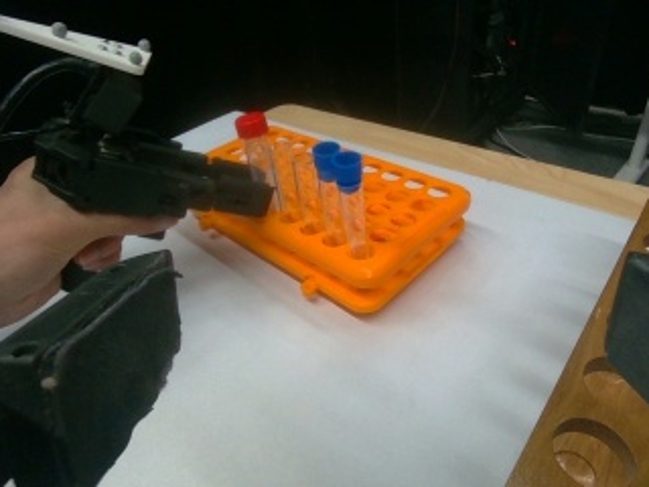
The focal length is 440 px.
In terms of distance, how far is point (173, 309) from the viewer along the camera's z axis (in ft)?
0.280

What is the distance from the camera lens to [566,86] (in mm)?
1580

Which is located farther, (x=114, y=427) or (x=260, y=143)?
(x=260, y=143)

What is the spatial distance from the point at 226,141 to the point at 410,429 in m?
0.447

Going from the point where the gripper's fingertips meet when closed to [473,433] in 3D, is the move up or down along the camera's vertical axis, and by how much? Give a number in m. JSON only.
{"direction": "down", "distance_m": 0.093}

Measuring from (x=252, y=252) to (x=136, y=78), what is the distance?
0.547 feet

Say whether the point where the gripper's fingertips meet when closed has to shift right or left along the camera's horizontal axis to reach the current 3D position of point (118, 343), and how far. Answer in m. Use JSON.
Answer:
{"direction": "left", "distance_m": 0.046}

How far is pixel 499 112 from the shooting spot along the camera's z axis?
187.7 cm

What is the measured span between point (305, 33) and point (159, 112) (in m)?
0.631

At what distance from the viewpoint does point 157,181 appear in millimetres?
256

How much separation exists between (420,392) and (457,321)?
60 mm

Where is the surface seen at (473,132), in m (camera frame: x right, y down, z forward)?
(0.601, -0.445, 1.741)

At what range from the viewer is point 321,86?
1.679m

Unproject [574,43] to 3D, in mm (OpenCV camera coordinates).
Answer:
(875, -698, 1485)

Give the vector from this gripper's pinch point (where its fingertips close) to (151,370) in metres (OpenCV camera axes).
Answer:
(-0.045, 0.016, -0.033)

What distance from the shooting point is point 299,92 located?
1671 millimetres

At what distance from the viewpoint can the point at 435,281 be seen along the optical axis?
320 mm

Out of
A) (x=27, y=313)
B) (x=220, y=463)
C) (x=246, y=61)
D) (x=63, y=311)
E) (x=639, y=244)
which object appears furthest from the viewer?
(x=246, y=61)

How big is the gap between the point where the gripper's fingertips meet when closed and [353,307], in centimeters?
17.8

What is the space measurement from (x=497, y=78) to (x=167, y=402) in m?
1.863

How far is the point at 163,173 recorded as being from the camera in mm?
262

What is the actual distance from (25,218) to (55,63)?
85 mm

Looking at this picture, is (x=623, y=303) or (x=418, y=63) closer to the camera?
(x=623, y=303)

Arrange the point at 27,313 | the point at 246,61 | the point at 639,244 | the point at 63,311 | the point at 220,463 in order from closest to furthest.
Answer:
the point at 63,311
the point at 639,244
the point at 220,463
the point at 27,313
the point at 246,61

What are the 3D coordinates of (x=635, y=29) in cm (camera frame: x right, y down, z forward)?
(122.2, -84.1, 165.5)

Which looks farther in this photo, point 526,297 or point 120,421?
point 526,297

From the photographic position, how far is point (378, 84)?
158.2 centimetres
